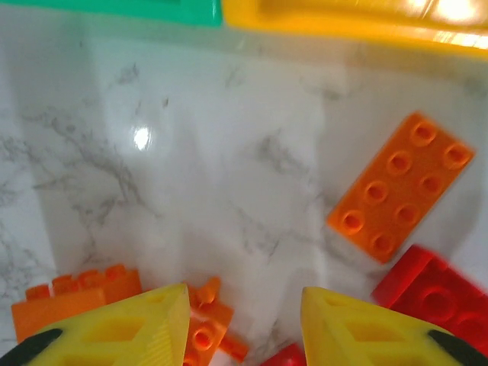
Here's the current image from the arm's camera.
Assuming the red brick at (x=435, y=290) stays put, should the flat orange eight-stud brick at (x=400, y=194) be carried down or up in the picture to reach it? Format: JSON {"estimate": "down"}
which way should the red brick at (x=435, y=290) move sideways to be horizontally centered in the image? one word please. Format: JSON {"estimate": "left"}
In the frame, are the jaws right or left of the flat orange eight-stud brick at (x=400, y=194)? Format: JSON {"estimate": "left"}
